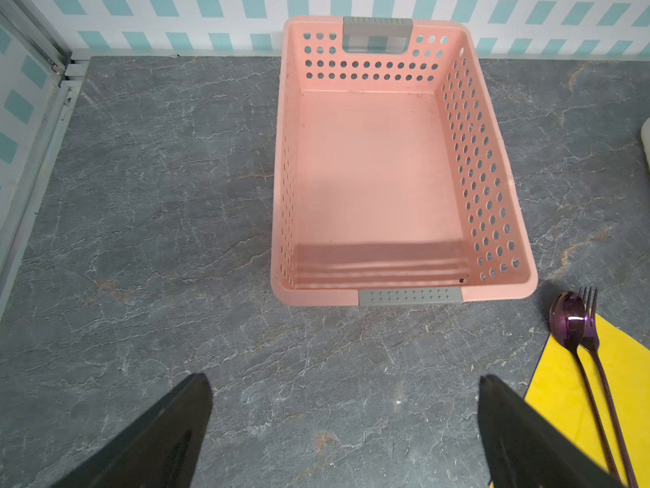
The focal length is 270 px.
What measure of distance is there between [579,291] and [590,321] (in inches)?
1.20

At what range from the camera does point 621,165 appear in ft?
1.11

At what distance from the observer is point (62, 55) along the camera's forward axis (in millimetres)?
413

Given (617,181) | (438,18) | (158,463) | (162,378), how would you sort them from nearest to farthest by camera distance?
1. (158,463)
2. (162,378)
3. (617,181)
4. (438,18)

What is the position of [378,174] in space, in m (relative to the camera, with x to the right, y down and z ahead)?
(0.067, -0.080, 0.328)

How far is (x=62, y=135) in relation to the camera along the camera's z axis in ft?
1.15

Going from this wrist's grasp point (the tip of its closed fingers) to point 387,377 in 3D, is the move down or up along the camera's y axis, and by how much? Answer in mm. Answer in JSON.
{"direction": "down", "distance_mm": 72}

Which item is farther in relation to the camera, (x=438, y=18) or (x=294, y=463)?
(x=438, y=18)

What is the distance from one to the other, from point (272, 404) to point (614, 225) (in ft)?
1.43

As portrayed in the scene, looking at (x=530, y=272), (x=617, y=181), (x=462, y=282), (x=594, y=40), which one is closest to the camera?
(x=530, y=272)

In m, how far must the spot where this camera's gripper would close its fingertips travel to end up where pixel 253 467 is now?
0.21

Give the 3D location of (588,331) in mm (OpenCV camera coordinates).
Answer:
(274, 85, 268)

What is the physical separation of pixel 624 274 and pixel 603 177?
12.4 cm

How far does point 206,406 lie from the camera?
0.10 meters

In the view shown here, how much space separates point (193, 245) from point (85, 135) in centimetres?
20.1

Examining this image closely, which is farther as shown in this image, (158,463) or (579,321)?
(579,321)

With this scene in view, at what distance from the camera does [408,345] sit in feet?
0.89

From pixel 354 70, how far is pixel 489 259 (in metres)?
0.27

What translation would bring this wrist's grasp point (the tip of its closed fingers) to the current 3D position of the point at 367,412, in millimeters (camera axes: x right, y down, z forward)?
(35, 96, 158)

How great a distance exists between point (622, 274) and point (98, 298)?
568 millimetres

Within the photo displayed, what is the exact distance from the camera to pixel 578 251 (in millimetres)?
301

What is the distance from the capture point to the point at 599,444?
24.0cm

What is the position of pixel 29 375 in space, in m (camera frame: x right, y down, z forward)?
(-0.264, 0.110, 0.268)

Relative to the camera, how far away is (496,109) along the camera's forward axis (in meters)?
0.37

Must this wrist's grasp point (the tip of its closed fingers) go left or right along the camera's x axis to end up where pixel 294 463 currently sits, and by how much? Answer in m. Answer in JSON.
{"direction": "left", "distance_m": 0.031}

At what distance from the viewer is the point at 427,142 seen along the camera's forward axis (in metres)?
0.34
